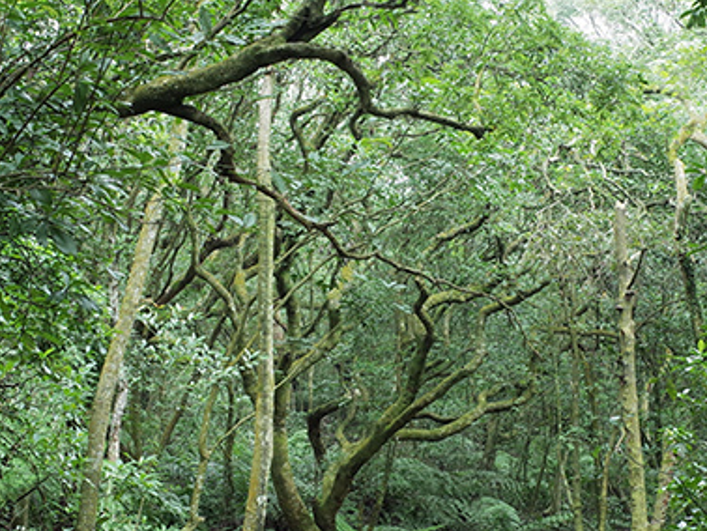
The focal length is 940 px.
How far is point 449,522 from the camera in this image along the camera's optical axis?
16.9 metres

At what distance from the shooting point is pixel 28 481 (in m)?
7.98

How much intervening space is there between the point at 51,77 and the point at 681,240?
7008 millimetres

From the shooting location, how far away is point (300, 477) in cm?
1668

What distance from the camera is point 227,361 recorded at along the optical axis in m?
10.9

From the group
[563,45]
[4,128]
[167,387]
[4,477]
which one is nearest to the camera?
[4,128]

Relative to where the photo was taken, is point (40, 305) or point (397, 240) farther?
point (397, 240)

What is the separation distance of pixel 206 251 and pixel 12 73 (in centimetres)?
919

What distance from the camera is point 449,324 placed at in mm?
15901

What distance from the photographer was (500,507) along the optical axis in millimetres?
16074

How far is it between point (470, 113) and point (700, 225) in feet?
12.1

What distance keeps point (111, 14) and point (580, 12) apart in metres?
21.9

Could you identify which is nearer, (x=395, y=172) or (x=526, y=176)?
(x=526, y=176)

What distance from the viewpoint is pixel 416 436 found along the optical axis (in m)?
14.0

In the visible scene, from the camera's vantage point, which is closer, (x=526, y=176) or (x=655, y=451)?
(x=526, y=176)

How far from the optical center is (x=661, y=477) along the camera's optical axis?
842 cm

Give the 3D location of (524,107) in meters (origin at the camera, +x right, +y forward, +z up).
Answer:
(1.71, 9.38, 1.57)

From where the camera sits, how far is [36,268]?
4.29m

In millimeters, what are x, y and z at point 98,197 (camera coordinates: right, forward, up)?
(-976, 3612, 260)

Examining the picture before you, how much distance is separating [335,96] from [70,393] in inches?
229

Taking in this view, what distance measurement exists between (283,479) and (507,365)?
6.26m

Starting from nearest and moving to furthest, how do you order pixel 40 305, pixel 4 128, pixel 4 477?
1. pixel 4 128
2. pixel 40 305
3. pixel 4 477

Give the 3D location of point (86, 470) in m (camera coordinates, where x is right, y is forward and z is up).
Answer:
(-2.21, 7.79, -1.70)
